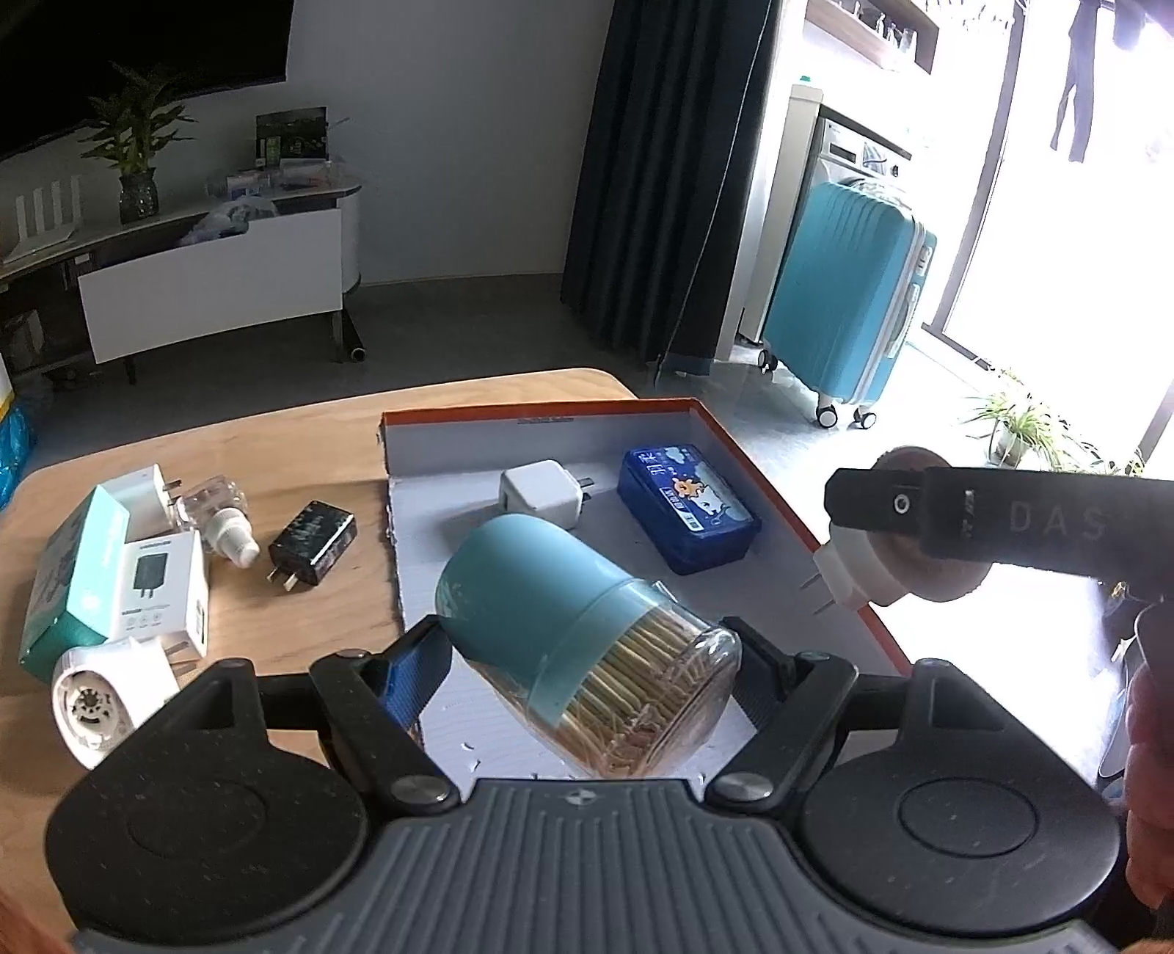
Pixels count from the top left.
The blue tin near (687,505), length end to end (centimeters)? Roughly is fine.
About 9 centimeters.
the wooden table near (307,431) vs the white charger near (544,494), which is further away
The wooden table is the more distant one.
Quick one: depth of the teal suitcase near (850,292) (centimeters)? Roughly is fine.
Roughly 110 centimeters.
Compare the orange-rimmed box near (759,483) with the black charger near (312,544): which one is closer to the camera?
The black charger is closest.
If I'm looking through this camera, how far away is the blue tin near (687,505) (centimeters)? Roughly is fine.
30 centimeters from the camera.
